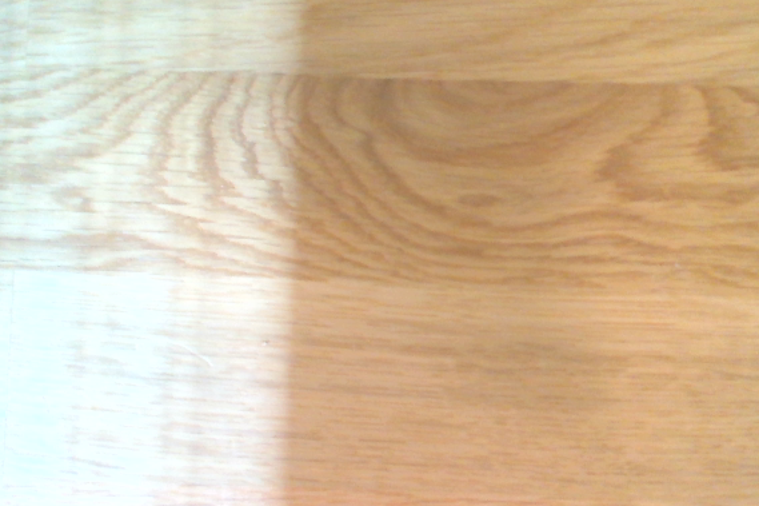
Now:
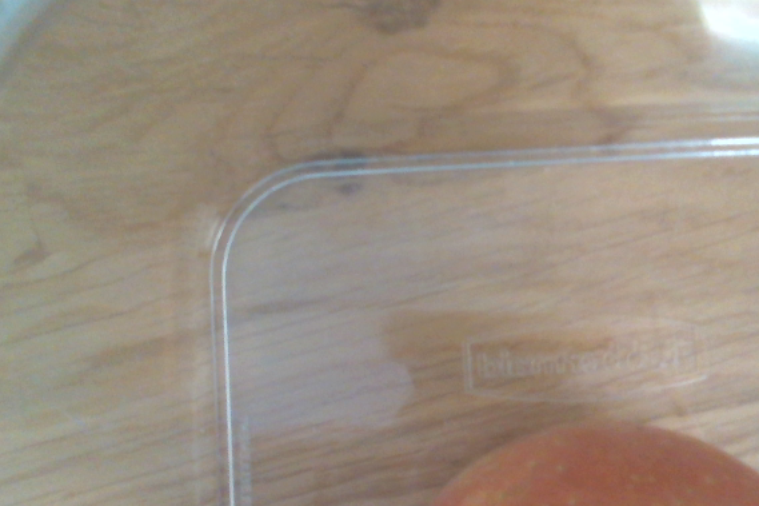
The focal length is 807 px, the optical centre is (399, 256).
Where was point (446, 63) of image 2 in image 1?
out of view
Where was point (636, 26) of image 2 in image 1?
out of view
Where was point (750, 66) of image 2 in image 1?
out of view
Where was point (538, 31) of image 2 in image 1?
out of view
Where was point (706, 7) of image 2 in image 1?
out of view
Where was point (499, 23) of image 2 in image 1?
out of view
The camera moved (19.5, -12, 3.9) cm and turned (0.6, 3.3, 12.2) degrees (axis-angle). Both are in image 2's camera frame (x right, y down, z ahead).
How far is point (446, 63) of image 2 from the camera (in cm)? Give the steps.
In image 1: out of view, so can't triangulate
Depth ~ 17.9 cm
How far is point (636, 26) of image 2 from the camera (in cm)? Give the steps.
In image 1: out of view, so can't triangulate
Depth ~ 18.0 cm
